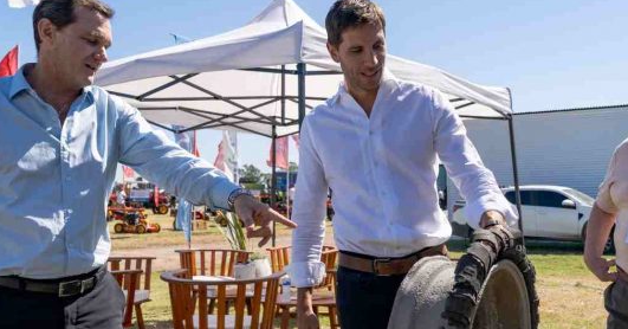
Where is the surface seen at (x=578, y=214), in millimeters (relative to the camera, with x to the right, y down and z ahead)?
(5482, 1040, 14017)

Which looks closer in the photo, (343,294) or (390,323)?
(390,323)

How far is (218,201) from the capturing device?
6.92ft

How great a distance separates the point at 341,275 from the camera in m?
2.33

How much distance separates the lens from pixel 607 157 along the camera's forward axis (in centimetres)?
1913

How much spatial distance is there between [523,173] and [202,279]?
675 inches

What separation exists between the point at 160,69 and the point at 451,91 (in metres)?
2.84

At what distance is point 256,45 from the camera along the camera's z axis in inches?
221

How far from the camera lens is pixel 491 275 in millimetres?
1761

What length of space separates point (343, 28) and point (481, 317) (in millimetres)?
991

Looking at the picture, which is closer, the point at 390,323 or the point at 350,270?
the point at 390,323

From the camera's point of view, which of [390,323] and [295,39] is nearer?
[390,323]

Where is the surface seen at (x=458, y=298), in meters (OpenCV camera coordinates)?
(0.32, 0.30, 1.52)

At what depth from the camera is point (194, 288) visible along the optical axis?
5378 mm

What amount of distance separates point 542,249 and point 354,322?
529 inches

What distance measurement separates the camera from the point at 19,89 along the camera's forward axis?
6.79 feet

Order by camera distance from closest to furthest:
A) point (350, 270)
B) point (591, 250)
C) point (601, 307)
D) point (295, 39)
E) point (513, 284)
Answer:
point (513, 284) < point (350, 270) < point (591, 250) < point (295, 39) < point (601, 307)

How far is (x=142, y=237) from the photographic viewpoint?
21288 mm

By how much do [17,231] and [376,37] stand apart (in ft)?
4.06

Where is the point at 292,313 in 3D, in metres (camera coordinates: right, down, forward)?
(-0.23, 1.59, 7.40)

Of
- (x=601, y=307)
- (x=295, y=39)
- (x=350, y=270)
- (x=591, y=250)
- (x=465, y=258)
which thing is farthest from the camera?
(x=601, y=307)

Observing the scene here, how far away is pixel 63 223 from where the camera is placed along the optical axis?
2.04 meters

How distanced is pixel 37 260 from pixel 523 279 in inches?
54.0
